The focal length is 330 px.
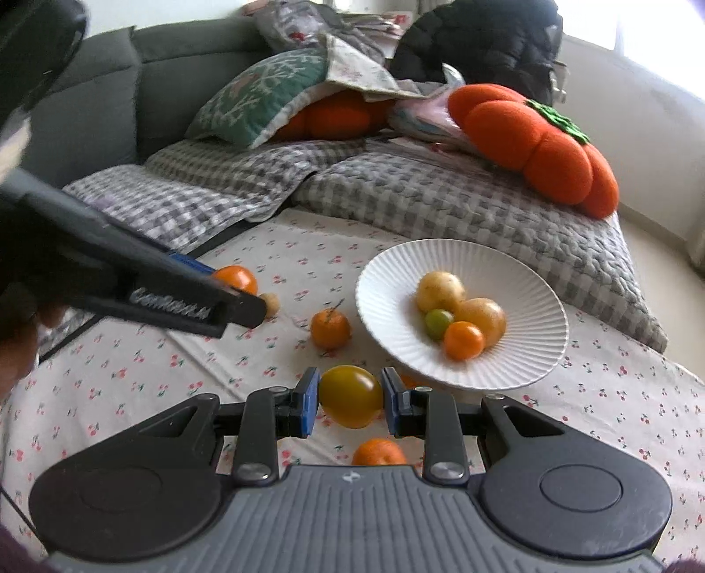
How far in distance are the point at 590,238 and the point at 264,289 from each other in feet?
1.464

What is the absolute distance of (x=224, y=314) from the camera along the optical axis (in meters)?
0.112

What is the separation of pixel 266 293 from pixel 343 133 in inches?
18.57

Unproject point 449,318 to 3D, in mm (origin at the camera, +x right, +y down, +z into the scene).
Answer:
(91, 17, 290)

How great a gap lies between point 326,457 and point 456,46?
132.5 cm

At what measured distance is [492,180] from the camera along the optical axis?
0.487 meters

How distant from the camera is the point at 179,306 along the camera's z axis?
0.303 ft

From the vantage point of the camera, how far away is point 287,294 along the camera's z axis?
0.366 m

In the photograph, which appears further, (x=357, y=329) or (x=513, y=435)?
(x=357, y=329)

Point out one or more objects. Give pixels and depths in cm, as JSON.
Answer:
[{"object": "yellow tomato", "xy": [351, 395], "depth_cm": 13.1}]

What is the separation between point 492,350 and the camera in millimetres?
285

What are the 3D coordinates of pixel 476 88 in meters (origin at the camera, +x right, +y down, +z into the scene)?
(0.229, -0.380, 0.467)

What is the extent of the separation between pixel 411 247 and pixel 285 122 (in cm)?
39.7

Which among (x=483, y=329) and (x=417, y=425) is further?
(x=483, y=329)

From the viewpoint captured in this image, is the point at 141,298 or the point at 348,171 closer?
the point at 141,298

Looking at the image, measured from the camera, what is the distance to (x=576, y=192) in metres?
0.393

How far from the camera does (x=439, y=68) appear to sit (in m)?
0.952

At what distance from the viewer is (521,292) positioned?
32.6 centimetres
